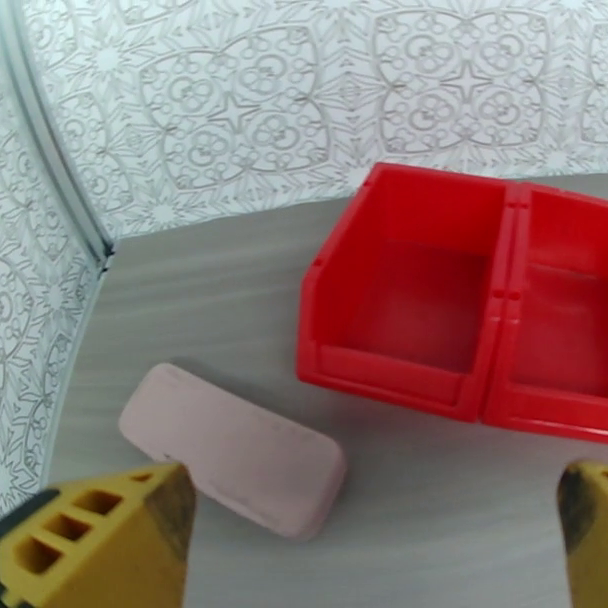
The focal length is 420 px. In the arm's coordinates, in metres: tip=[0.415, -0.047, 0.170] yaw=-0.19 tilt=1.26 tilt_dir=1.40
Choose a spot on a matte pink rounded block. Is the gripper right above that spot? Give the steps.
Matte pink rounded block: pixel (233, 450)
Spot straight below the gripper: (390, 567)
Offset right in the image ~ -0.092 m
Offset up in the image ~ 0.067 m
Image right, in the arm's axes = (cos(yaw), sin(yaw)) = (cos(-0.19), sin(-0.19)) = (0.982, -0.189)
Image up, in the arm's axes = (-sin(yaw), cos(yaw)) = (0.189, 0.982)
Move = offset right * image right + offset up * image up = -0.092 * (0.982, -0.189) + 0.067 * (0.189, 0.982) = (-0.078, 0.083) m
Target = tip + move = (0.415, -0.047) + (-0.078, 0.083) = (0.337, 0.036) m
Distance to move = sqrt((-0.078)**2 + 0.083**2) = 0.114 m
Lined up (within 0.02 m)? 0.114 >= 0.02, so no
